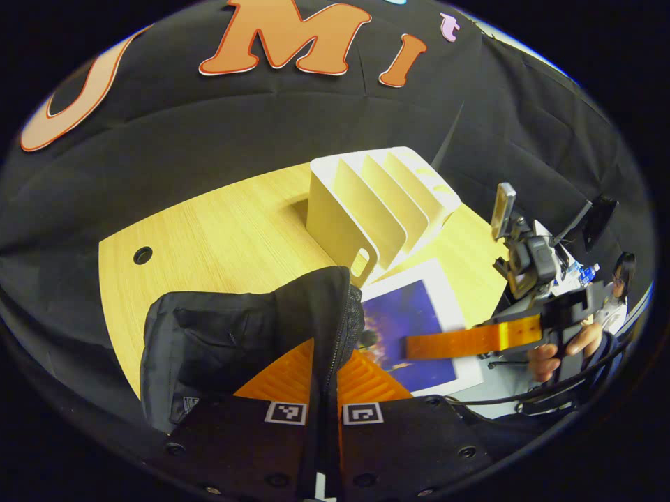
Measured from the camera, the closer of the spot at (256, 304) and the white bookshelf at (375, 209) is the spot at (256, 304).
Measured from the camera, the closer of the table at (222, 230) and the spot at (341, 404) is the spot at (341, 404).
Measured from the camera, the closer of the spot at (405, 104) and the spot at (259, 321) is the spot at (259, 321).
